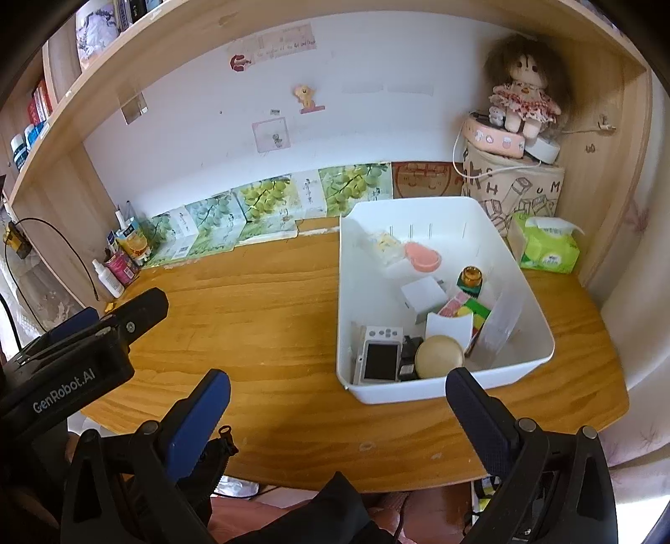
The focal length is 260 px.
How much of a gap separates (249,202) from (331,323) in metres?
0.389

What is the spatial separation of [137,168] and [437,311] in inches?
30.04

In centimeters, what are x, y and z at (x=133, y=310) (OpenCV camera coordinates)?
(-10.1, 0.8, 9.7)

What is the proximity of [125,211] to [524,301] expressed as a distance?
36.56 inches

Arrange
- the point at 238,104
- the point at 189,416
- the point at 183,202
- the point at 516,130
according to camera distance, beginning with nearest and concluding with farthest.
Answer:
1. the point at 189,416
2. the point at 516,130
3. the point at 238,104
4. the point at 183,202

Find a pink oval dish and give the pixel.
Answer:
[423,257]

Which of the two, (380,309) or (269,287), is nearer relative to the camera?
(380,309)

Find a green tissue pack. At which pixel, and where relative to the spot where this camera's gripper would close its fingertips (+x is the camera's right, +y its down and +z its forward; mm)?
(549,247), offset (366, -119, 207)

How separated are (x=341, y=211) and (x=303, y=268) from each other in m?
0.190

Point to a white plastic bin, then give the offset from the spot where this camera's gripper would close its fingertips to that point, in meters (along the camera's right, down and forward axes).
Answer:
[532, 310], offset (0.237, -0.017, 0.125)

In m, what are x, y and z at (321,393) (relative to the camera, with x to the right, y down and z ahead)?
(-0.023, 0.128, 0.319)

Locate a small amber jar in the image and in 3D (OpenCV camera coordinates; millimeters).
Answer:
(471, 276), at (192, -26, 340)

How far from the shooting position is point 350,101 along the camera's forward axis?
393mm

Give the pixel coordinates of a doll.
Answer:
(521, 90)

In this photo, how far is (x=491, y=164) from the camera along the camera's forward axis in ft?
1.138

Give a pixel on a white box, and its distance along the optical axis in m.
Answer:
(423, 296), 0.349 m

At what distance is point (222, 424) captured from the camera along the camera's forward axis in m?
0.303

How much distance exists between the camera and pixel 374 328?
33.5cm

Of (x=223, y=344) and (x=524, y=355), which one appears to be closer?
(x=524, y=355)

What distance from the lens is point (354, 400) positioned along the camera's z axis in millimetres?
306

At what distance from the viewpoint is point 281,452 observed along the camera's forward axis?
0.273 metres

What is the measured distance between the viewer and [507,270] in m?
0.313

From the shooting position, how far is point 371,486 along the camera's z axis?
0.768 ft
